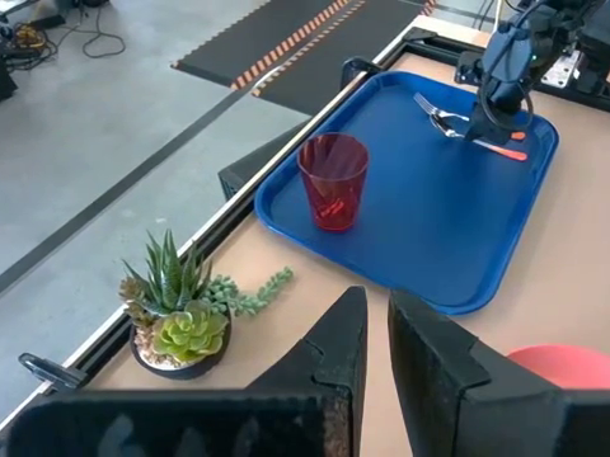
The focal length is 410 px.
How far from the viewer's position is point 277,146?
4.365ft

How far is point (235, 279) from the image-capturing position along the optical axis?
0.553 meters

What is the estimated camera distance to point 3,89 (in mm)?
2580

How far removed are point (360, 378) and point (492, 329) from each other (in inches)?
18.92

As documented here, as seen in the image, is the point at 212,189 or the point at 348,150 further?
the point at 212,189

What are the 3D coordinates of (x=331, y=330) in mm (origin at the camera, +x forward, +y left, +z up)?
(77, -5, -19)

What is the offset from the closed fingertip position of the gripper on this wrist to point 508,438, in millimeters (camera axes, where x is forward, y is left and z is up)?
(-66, -2, -3)

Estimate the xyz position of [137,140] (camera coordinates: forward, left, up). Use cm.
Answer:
(228.2, 88.6, 47.1)

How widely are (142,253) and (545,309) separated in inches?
63.42

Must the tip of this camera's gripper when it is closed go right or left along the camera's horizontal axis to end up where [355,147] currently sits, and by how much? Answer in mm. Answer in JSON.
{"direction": "right", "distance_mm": 48}

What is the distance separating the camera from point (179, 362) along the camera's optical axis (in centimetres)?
40.8

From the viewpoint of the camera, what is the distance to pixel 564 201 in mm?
607

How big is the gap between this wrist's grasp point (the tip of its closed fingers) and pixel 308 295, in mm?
428

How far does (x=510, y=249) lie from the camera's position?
0.528 meters

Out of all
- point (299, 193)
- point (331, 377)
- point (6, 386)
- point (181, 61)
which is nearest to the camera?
point (331, 377)

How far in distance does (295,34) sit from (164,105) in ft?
3.651

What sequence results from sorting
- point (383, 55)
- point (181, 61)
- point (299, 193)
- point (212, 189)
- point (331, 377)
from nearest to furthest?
point (331, 377) < point (299, 193) < point (383, 55) < point (212, 189) < point (181, 61)

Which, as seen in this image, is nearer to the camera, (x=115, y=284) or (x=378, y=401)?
(x=378, y=401)

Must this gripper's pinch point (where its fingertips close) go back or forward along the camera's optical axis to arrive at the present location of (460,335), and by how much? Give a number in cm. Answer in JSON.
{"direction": "back", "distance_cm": 3.5}

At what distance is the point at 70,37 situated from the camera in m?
3.092

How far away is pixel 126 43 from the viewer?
117.64 inches

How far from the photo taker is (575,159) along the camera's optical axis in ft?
2.189

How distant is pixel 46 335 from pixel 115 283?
0.282 m

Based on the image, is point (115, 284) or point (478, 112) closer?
point (478, 112)

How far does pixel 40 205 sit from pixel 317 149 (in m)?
1.921

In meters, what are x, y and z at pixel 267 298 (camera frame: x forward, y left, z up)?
(0.525, 0.046, -0.089)

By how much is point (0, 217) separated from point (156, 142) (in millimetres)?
771
